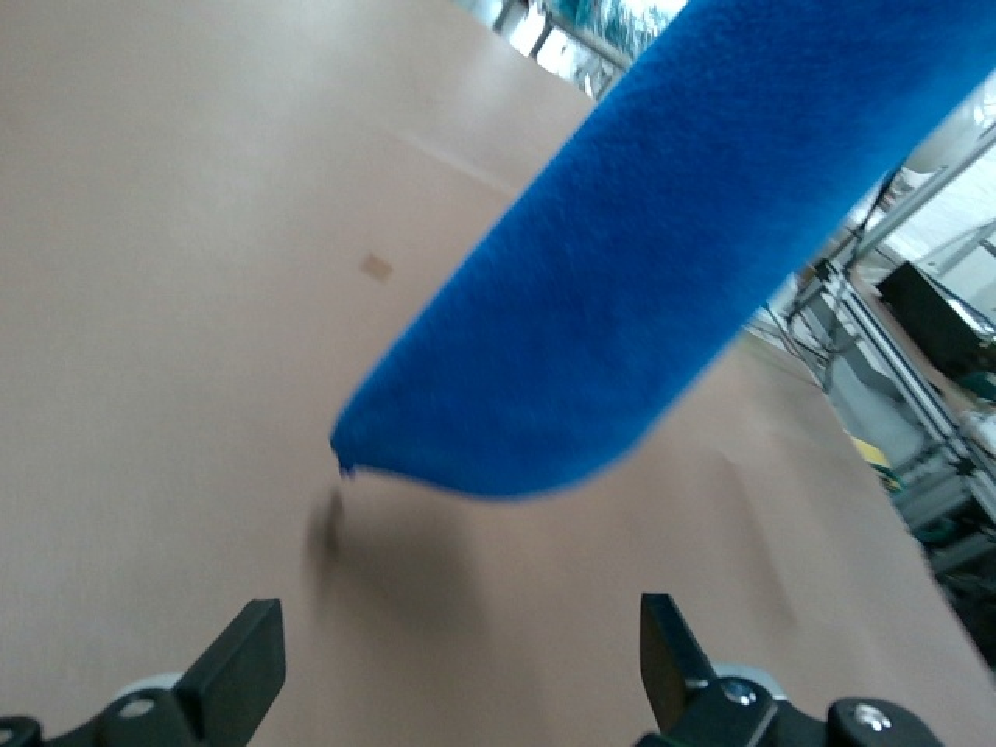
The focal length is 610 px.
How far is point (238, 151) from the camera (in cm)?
52.3
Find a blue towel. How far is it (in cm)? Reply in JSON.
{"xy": [766, 112], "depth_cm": 18.2}
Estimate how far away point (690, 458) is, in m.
0.591
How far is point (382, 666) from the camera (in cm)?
30.0
